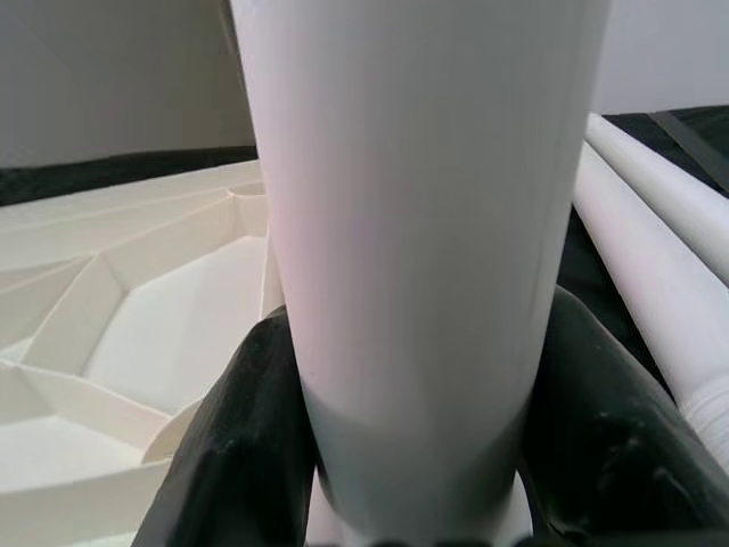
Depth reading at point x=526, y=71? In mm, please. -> 49
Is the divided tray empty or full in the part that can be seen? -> The visible part of the tray is empty.
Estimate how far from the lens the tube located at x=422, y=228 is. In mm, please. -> 51
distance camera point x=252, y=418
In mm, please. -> 58
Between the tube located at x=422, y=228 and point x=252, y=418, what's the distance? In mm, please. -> 32
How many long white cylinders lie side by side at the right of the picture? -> There are two long white cylinders at the right.
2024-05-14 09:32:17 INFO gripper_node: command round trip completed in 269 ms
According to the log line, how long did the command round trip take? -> The command round trip took 269 ms.
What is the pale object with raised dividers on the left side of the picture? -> A compartmented tray
